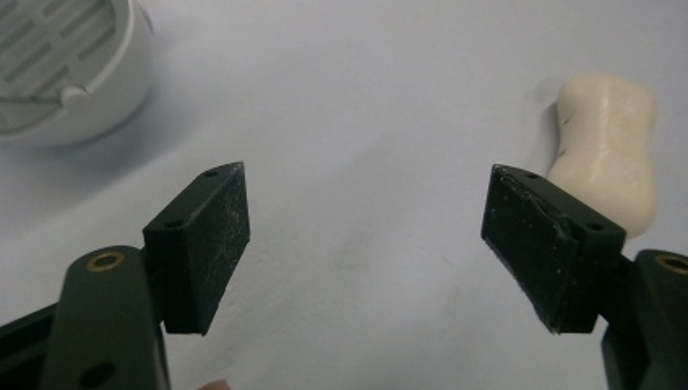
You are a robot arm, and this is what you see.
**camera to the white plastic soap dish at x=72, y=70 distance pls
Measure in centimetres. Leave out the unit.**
14.9

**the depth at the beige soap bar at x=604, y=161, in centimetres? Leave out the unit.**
16.8

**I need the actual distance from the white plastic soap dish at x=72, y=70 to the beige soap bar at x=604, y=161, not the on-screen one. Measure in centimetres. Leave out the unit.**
24.5

